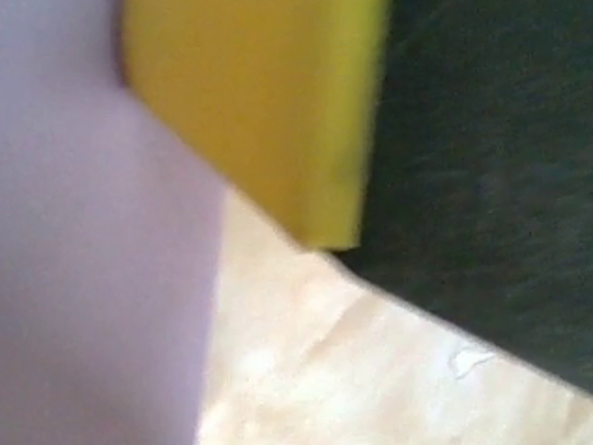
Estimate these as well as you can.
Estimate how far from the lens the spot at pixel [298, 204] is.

72 millimetres

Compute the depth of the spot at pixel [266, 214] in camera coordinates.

75 millimetres

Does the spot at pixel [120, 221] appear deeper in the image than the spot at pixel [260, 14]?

yes

